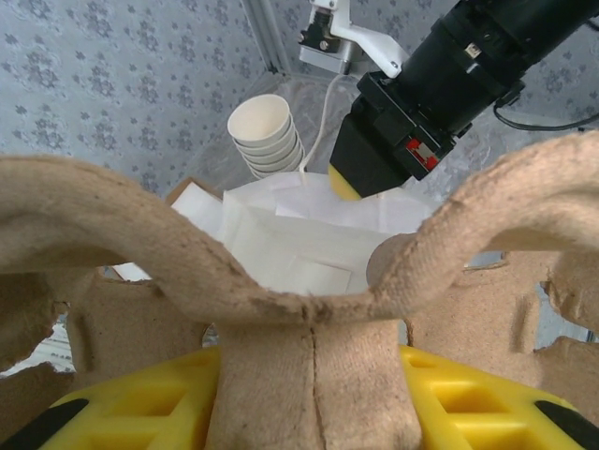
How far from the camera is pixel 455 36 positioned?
0.197 metres

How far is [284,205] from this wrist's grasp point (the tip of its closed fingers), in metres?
0.255

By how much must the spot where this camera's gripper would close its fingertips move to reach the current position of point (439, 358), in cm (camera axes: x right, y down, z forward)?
(2.8, -0.6, -1.4)

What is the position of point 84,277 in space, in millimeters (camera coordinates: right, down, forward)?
(-53, 13, 89)

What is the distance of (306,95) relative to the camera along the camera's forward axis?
0.796m

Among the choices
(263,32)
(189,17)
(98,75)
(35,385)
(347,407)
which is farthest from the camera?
(263,32)

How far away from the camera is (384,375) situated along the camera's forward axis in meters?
0.061

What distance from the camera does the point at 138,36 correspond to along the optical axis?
1.985ft

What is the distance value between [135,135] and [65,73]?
14.9 cm

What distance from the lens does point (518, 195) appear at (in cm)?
6.1

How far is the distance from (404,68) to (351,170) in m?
0.073

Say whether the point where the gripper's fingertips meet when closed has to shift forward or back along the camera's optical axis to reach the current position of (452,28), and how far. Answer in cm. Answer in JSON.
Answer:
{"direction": "forward", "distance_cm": 10.5}

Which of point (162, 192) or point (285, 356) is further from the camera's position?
point (162, 192)

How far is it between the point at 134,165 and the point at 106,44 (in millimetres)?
204

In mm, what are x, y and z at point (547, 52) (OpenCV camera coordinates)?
(128, -91, 191)

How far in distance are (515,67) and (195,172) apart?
25.58 inches

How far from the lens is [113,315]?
9.0cm

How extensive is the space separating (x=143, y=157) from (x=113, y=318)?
0.669m

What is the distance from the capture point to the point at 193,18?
2.242ft

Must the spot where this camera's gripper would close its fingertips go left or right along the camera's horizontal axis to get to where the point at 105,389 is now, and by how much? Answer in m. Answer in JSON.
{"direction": "left", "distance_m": 0.038}

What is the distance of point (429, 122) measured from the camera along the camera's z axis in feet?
0.726

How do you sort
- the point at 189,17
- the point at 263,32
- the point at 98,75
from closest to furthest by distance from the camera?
the point at 98,75, the point at 189,17, the point at 263,32

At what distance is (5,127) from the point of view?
0.491 m

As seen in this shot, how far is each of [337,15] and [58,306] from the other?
0.717 ft

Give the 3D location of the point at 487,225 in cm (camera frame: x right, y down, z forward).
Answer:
(3.0, 0.0, 6.1)

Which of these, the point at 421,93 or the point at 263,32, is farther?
the point at 263,32

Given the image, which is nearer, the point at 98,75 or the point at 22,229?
the point at 22,229
